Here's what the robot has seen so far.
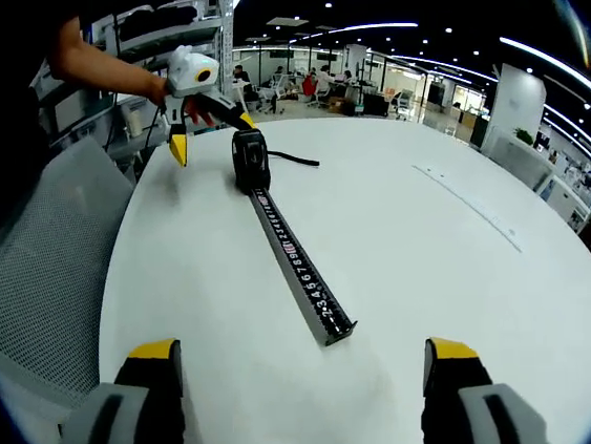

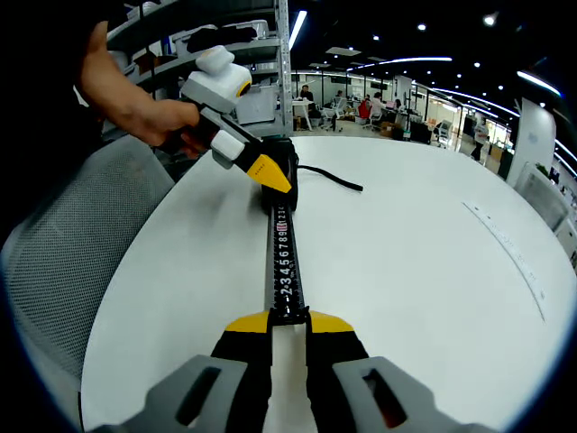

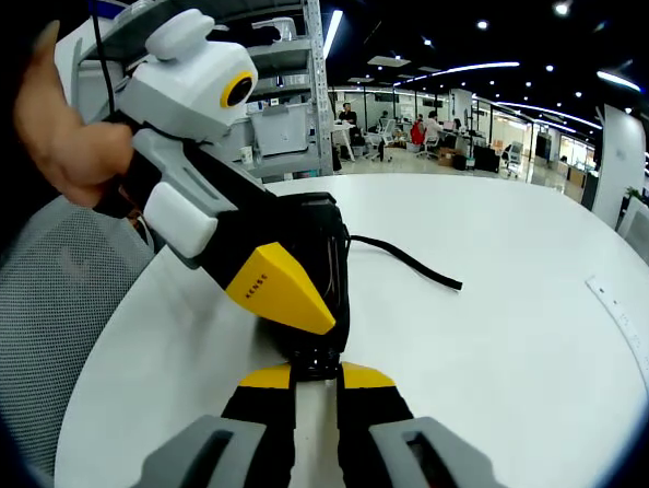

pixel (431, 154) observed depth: 4285 millimeters
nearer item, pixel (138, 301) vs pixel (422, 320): pixel (422, 320)
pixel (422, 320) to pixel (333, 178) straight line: 391 millimeters
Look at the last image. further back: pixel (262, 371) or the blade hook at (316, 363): the blade hook at (316, 363)
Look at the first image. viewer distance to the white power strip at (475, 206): 326 millimeters
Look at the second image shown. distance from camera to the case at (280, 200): 227 millimeters
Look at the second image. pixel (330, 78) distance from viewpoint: 4614 millimeters
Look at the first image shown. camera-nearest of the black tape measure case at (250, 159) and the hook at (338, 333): the hook
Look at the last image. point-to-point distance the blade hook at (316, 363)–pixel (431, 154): 5140 millimeters
